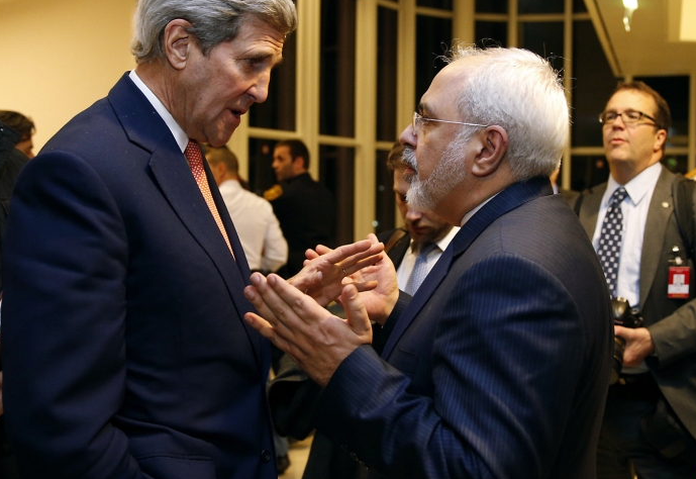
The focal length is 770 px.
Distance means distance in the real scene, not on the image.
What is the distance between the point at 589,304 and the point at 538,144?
32cm

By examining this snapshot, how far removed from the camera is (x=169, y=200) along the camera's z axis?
1.35 metres

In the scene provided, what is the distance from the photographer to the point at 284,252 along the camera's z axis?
4.96m

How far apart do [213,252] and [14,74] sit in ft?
16.7

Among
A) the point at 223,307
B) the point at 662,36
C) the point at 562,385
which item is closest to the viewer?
the point at 562,385

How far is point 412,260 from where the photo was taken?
263cm

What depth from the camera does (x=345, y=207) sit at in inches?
371

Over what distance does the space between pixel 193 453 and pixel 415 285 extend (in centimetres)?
129

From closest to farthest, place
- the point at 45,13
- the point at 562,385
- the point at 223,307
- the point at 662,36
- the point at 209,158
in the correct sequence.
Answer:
the point at 562,385
the point at 223,307
the point at 209,158
the point at 45,13
the point at 662,36

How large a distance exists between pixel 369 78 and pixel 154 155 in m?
7.96

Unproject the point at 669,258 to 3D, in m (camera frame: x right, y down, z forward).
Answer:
(1.16, 0.07, 2.75)

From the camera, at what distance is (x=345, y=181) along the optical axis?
927cm

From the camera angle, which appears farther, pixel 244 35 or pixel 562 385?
pixel 244 35

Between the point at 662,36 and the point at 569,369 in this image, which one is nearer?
the point at 569,369

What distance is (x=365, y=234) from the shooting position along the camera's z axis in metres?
9.33

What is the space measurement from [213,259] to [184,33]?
0.41 m

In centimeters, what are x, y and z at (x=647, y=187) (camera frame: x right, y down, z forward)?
(117, -20, 296)

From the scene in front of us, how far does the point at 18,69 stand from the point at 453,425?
5530 mm

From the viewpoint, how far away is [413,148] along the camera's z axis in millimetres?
1657

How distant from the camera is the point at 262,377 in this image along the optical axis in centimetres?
151

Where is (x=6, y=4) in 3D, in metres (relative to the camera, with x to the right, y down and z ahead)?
(-2.55, -1.75, 5.81)

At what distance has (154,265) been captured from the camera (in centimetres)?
130

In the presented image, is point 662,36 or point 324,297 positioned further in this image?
point 662,36
